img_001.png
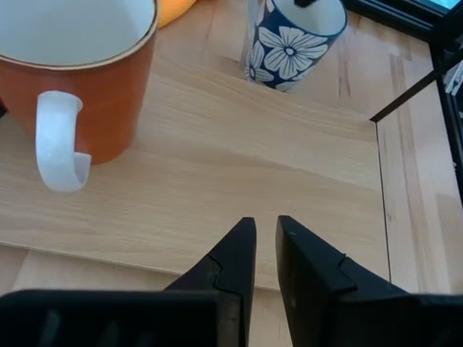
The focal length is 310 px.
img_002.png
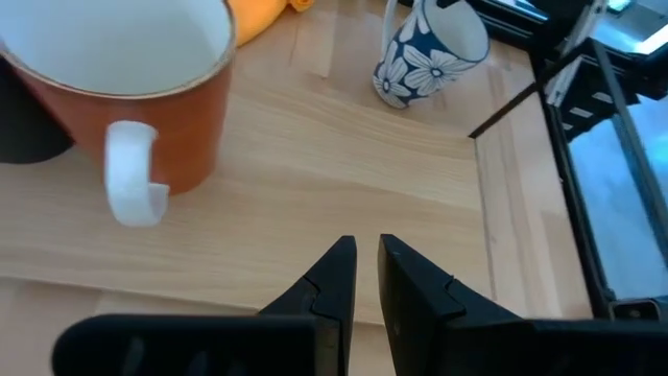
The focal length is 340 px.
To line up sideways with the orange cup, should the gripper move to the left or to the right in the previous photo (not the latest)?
left
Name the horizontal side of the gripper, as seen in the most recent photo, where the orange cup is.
left
